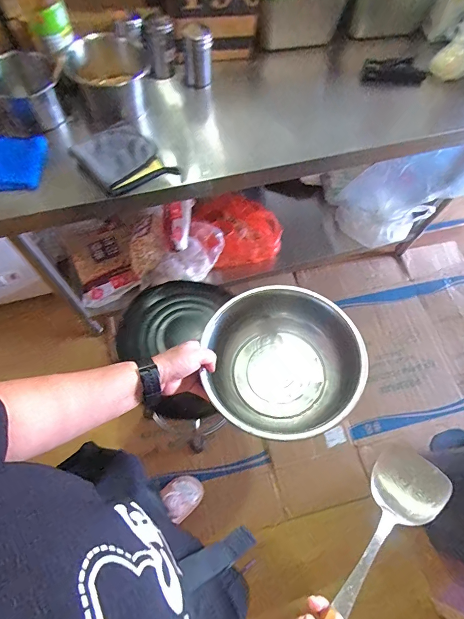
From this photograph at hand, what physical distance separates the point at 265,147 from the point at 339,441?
1.07m

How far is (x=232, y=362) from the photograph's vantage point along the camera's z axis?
0.56 meters

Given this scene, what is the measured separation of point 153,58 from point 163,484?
1.21m

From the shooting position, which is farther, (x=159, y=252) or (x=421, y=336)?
(x=421, y=336)

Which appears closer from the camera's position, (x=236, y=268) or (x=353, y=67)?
(x=353, y=67)

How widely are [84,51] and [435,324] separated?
1493mm

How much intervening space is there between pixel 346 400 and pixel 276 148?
1.05m

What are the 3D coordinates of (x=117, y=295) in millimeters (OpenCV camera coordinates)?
(-403, -49, 1247)

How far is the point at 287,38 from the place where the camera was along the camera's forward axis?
918 millimetres

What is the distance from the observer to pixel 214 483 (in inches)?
47.17

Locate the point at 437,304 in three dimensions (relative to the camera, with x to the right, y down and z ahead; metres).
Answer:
(0.875, -0.021, 1.512)

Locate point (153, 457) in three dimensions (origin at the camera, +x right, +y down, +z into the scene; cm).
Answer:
(-27.3, 51.1, 122.8)

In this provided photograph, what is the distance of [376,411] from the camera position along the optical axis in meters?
1.33

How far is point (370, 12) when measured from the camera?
903 millimetres

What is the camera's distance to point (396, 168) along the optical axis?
3.939ft

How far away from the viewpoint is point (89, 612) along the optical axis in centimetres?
20.2

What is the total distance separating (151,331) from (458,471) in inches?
33.13

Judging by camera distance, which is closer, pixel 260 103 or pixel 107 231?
pixel 260 103

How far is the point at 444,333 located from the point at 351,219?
61.6 cm

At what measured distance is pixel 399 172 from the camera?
1.20 metres

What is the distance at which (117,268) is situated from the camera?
125.0 cm

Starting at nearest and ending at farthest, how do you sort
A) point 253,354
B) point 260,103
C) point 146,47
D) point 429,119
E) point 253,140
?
point 253,354 < point 146,47 < point 429,119 < point 260,103 < point 253,140

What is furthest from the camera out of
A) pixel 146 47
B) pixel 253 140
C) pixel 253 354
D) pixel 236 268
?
pixel 236 268
